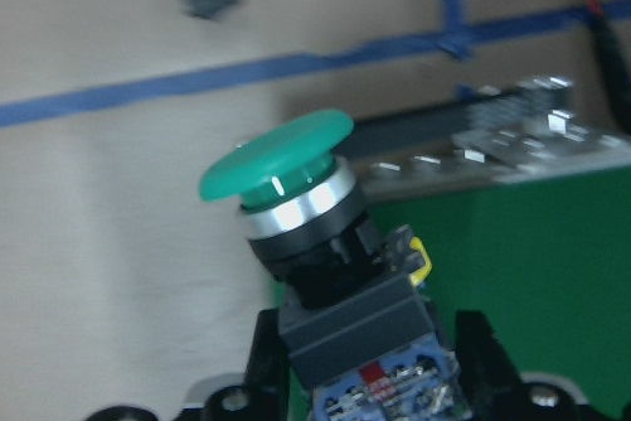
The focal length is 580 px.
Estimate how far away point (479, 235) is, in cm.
19.2
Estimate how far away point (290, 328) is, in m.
0.13
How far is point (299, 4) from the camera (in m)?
0.25
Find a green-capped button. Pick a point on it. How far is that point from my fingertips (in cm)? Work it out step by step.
Where the fingertips would meet: pixel (369, 344), depth ≈ 16.0 cm
Green-capped button: pixel (286, 160), depth ≈ 14.2 cm
Forward = object depth − fingertip depth = 14.2 − 16.0 = -1.8 cm
Right of the fingertips ≈ -2.2 cm
Down from the fingertips ≈ -5.1 cm
Total distance = √(forward² + right² + down²) = √((-1.8)² + (-2.2)² + (-5.1)²) = 5.8 cm
